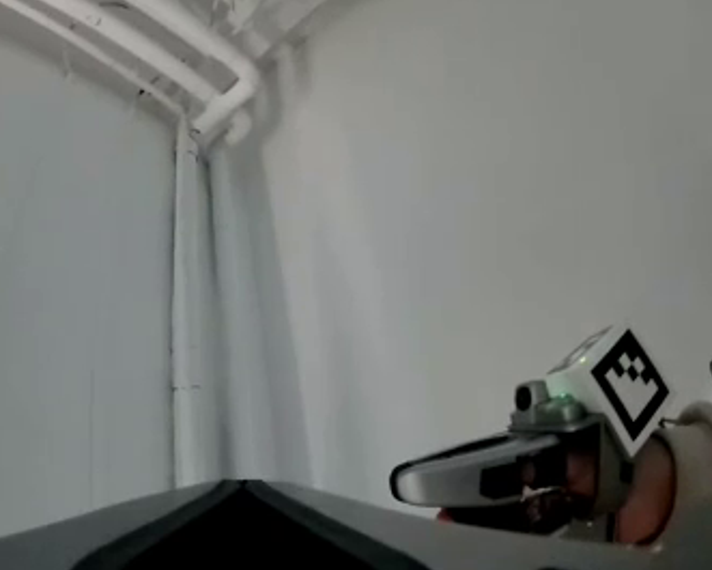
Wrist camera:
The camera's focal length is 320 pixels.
distance camera the spot at pixel [162, 192]
I need it in centimeters.
109.8 centimetres
Let me check the distance from the spot at pixel [20, 207] to the spot at pixel [119, 121]. I need it in centimeters.
64.9 centimetres
Which of the spot at pixel [340, 158] and the spot at pixel [431, 312] is at the greater distance from the camera?
The spot at pixel [340, 158]
Find the difference in distance from the camera, the spot at pixel [171, 192] versus the spot at pixel [20, 207]. I need it in centimeters.
58.6 centimetres
Is the spot at pixel [119, 121] more remote from the camera than the spot at pixel [308, 41]?
No
How far do you reckon the spot at pixel [431, 312] is from the spot at pixel [162, 192], in centimeters?
107.8 centimetres
